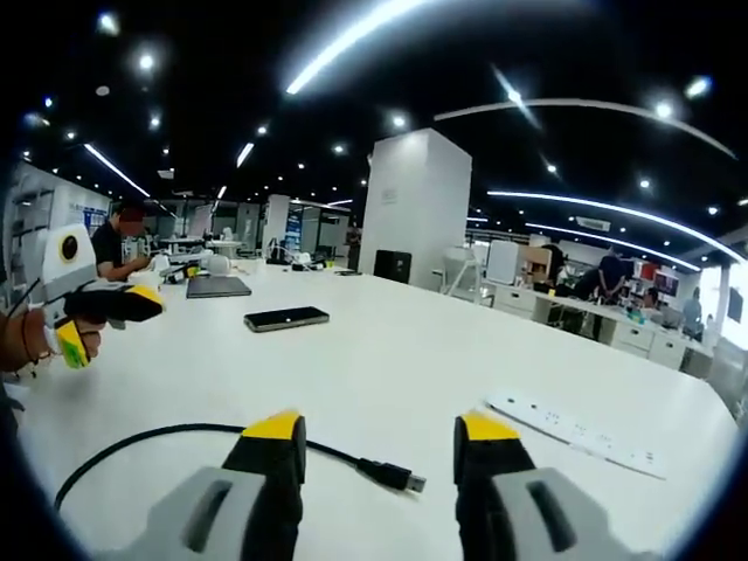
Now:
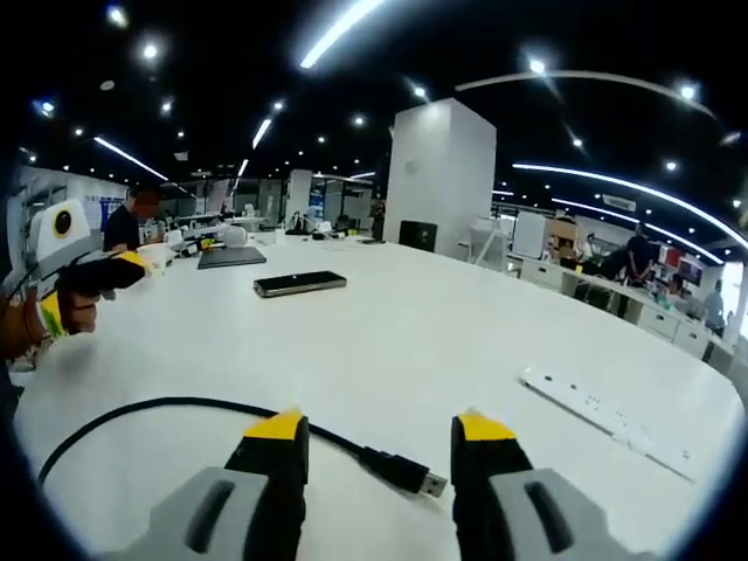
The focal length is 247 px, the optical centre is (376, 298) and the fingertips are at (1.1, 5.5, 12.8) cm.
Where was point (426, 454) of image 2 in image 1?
[408, 462]
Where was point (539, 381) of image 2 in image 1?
[502, 403]
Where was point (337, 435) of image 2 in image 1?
[335, 450]
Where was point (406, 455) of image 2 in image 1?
[393, 462]
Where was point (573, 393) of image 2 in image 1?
[533, 411]
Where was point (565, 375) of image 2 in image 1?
[528, 396]
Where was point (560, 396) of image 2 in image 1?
[520, 415]
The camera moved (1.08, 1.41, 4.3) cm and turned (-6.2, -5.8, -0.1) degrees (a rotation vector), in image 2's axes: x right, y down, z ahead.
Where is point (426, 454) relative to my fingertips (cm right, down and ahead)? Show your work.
In image 1: (408, 462)
Lens distortion: too large to triangulate
Estimated depth ≈ 13.6 cm
Right of the camera ≈ 3.2 cm
Down from the camera ≈ 10.2 cm
From the fingertips = (right, down, depth) - fingertips = (3.2, 10.2, 13.6) - (1.1, 5.5, 12.8) = (2.1, 4.7, 0.8) cm
If I closed now, would that point be between the fingertips? no
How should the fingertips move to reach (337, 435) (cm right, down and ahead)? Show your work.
In image 1: (335, 450)
Lens distortion: too large to triangulate
Estimated depth ≈ 14.0 cm
Right of the camera ≈ -2.5 cm
Down from the camera ≈ 8.8 cm
From the fingertips = (right, down, depth) - fingertips = (-2.5, 8.8, 14.0) - (1.1, 5.5, 12.8) = (-3.6, 3.3, 1.2) cm
If I closed now, would that point be between the fingertips? no
